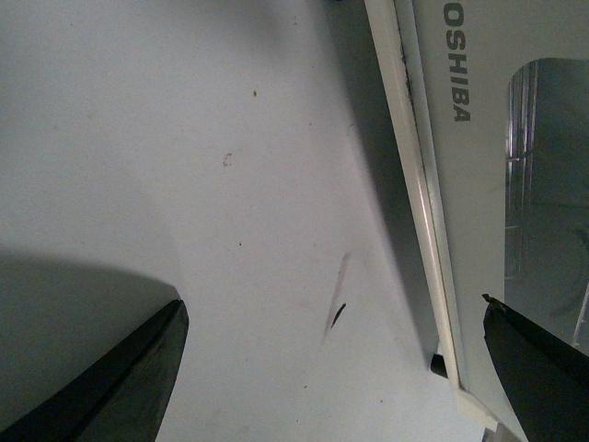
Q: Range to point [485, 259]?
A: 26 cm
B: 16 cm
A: B
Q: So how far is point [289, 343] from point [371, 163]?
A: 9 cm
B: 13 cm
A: A
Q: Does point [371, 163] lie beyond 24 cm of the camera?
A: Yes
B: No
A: B
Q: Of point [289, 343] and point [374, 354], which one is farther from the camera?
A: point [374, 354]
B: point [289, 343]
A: A
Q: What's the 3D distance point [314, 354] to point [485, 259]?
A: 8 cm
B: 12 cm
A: A
